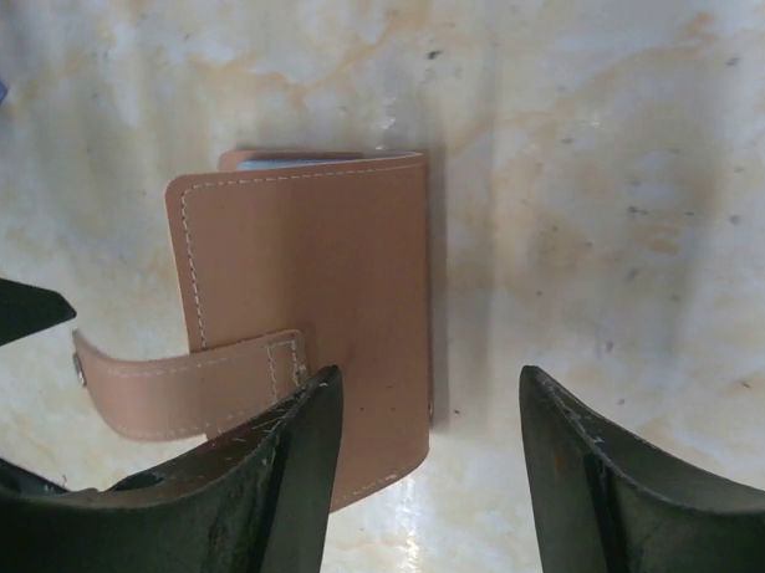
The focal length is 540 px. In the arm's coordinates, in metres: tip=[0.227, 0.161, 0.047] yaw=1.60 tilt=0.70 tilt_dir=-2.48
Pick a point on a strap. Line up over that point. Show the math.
Strap: pixel (149, 394)
Where the gripper would land: (482, 332)
Error right in the image ≈ -0.050 m
Error up in the image ≈ 0.004 m
Image right, in the arm's axes = (cos(yaw), sin(yaw)) = (cos(1.60), sin(1.60)) = (-0.029, 1.000)
Image up, in the arm's axes = (-sin(yaw), cos(yaw)) = (-1.000, -0.029)
Move = error right · image right + error up · image up = -0.050 · (-0.029, 1.000) + 0.004 · (-1.000, -0.029) = (-0.003, -0.050) m
Target = tip + move = (0.227, 0.161) + (-0.003, -0.050) = (0.224, 0.111) m
Length of the move = √((-0.003)² + (-0.050)²) = 0.050 m
Already lined up (within 0.02 m)? 0.050 ≥ 0.02, so no
